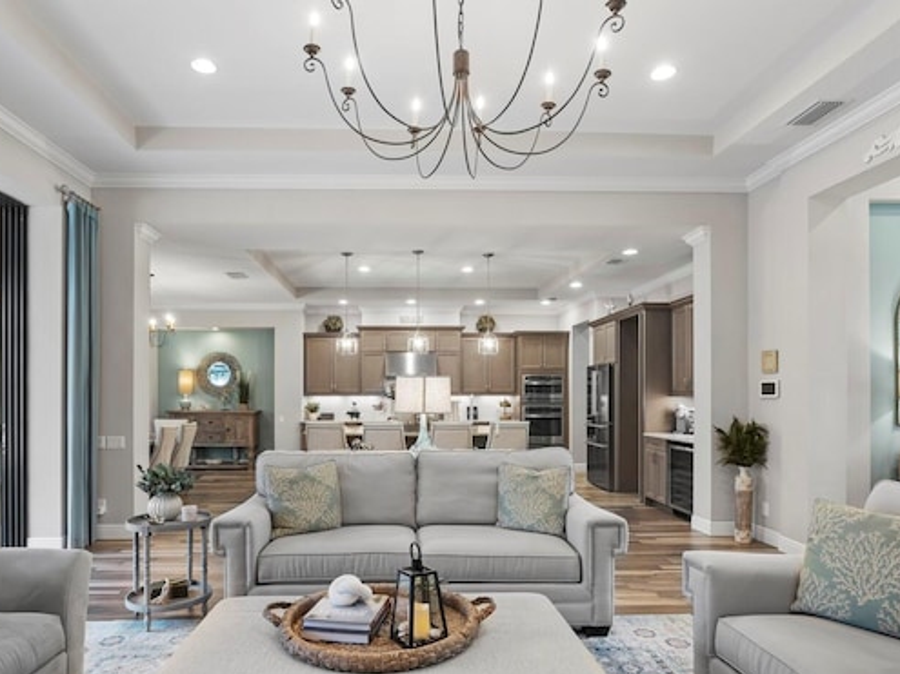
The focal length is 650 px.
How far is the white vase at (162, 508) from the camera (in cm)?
351.9
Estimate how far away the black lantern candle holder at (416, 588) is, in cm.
207.6
